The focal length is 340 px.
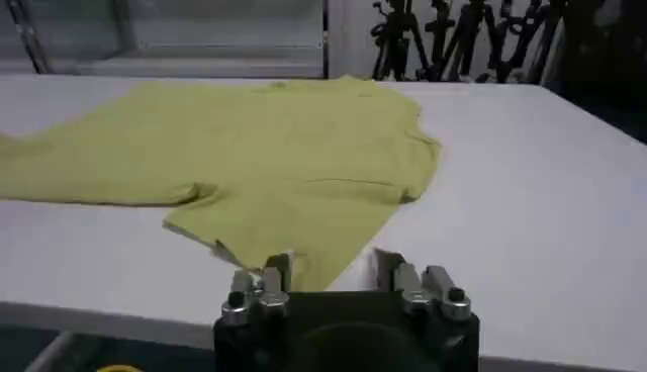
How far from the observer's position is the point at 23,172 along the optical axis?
0.35 metres

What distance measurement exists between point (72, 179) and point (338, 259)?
0.950 ft

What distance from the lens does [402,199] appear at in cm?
30.6

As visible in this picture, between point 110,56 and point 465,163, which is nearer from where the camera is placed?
point 465,163

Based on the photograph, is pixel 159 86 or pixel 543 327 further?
pixel 159 86

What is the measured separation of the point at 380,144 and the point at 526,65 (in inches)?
51.22

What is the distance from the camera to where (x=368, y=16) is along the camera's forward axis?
1484 millimetres

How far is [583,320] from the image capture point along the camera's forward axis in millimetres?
194

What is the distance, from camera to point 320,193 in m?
0.31

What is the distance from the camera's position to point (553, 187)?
32.3 centimetres

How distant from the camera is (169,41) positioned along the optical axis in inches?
58.85

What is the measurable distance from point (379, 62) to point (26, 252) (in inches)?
46.50

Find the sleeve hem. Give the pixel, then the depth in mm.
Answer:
[304, 258], 235 mm

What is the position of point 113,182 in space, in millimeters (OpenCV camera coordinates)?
(-211, -10, 327)

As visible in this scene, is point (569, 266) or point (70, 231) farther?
point (70, 231)

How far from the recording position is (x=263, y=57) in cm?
127.4

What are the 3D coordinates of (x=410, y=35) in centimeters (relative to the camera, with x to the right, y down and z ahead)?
(31.6, -59.3, 126.2)

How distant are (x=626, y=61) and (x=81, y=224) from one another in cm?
113.0
